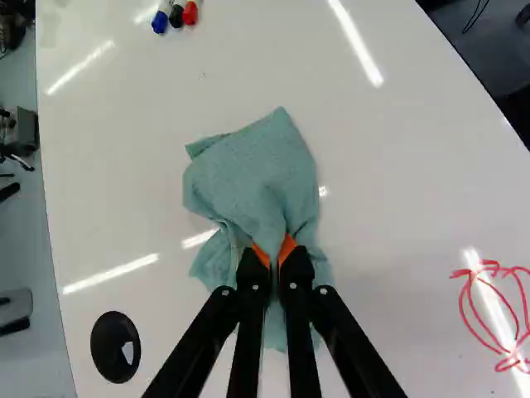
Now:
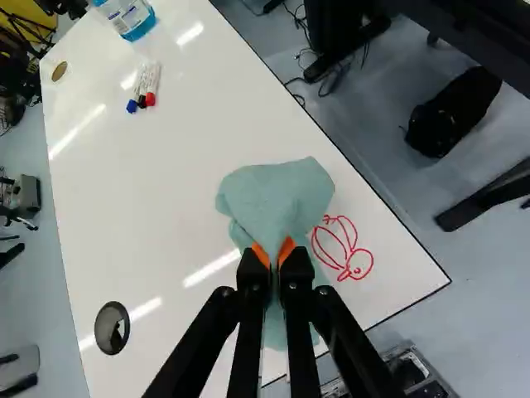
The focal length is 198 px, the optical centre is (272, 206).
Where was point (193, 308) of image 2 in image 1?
hidden
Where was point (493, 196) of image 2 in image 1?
out of view
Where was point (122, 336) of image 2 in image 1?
[129, 362]
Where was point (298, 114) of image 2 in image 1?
[456, 73]
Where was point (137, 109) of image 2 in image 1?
[168, 28]
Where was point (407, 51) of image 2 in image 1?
[489, 27]
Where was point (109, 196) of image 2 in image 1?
[118, 158]
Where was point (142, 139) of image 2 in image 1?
[173, 77]
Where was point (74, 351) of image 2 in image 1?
hidden
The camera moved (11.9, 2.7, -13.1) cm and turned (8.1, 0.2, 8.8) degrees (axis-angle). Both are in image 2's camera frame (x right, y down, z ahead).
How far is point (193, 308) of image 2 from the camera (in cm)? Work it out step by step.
Match in image 1: hidden, so can't triangulate
Depth ~ 32.0 cm
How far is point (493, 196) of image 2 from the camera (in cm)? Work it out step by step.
Match in image 1: out of view, so can't triangulate
Depth ~ 76.1 cm
